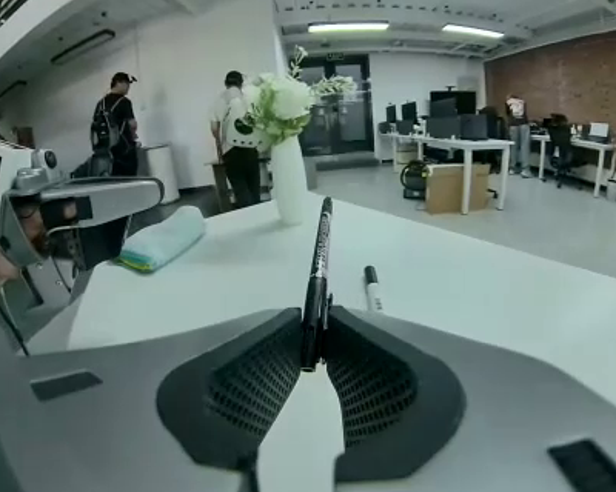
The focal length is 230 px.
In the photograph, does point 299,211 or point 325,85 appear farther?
point 299,211

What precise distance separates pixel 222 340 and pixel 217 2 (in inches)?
145.64

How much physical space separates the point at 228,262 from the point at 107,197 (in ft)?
0.83

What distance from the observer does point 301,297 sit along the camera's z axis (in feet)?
0.99

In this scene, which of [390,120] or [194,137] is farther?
[390,120]

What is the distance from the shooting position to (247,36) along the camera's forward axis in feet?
6.96

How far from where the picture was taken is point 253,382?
0.261ft

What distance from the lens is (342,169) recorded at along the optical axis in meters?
4.60

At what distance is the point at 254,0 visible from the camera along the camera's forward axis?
1.88m

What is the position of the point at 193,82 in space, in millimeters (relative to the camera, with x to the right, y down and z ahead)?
(-1515, -2027, 2339)

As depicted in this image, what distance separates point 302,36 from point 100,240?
4534 mm

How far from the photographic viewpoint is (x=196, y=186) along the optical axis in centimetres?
298.4

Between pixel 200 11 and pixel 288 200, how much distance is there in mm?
3424

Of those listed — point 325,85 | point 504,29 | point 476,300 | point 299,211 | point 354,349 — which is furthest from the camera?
point 504,29

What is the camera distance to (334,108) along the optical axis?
14.127 feet

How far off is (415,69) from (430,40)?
2.341 ft

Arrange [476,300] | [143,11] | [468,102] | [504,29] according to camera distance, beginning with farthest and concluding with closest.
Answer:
[468,102] → [504,29] → [143,11] → [476,300]

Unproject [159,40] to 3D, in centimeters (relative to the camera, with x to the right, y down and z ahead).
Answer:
(-202.0, -256.3, 200.2)

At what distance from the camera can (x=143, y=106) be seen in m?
2.40

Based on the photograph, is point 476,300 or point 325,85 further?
point 325,85

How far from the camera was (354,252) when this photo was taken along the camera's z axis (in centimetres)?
37.9

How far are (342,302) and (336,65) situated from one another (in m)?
5.22

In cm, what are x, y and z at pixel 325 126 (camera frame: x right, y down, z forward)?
(37.3, -251.1, 448.8)
